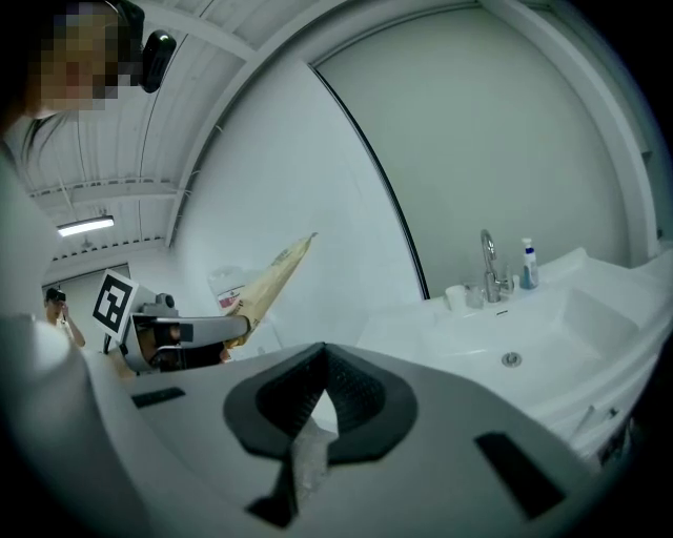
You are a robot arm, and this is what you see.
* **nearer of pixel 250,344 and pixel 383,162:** pixel 383,162
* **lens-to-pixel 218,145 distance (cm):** 110.6
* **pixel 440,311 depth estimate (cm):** 51.4
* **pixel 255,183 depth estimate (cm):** 91.7
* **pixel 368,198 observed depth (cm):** 61.5
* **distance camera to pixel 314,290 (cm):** 83.4
